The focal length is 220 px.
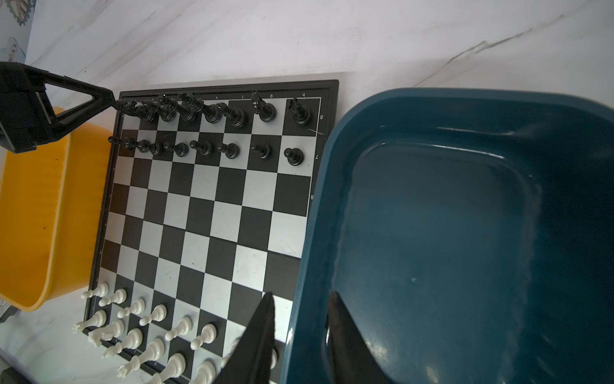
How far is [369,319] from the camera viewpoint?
0.617 feet

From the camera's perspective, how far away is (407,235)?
7.23 inches

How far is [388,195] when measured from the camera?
0.191 metres

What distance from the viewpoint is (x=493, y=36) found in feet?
0.585

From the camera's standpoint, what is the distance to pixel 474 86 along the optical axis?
180 millimetres

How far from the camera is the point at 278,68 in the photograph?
9.73 inches

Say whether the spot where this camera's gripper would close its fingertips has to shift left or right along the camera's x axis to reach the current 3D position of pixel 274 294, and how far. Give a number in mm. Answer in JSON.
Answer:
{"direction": "left", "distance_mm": 22}

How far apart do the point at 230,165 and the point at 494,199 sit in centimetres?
23.7

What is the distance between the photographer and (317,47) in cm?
23.2

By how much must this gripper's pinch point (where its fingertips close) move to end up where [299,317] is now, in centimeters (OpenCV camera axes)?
(0.1, 3.8, 5.5)

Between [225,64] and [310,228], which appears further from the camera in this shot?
[225,64]

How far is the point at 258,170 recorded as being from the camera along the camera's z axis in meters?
0.221

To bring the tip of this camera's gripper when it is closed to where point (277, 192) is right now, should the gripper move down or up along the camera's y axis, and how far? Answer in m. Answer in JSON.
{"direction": "up", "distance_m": 0.041}

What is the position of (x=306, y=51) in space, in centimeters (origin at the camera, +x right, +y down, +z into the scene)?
(0.9, -13.5, 23.6)

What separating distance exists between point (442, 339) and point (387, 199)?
0.362 ft

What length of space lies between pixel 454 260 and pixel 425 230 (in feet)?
0.094

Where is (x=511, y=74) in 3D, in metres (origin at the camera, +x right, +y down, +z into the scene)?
(0.171, -0.081, 0.172)

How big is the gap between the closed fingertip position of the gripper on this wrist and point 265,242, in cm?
12.1

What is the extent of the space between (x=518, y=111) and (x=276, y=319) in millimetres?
229

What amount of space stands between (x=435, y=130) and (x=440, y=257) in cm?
9.6

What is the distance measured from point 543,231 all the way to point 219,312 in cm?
28.0

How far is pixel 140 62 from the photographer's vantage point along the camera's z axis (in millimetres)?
333

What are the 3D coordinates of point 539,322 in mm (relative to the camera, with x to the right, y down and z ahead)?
(162, 89, 145)

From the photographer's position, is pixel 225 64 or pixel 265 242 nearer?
pixel 265 242
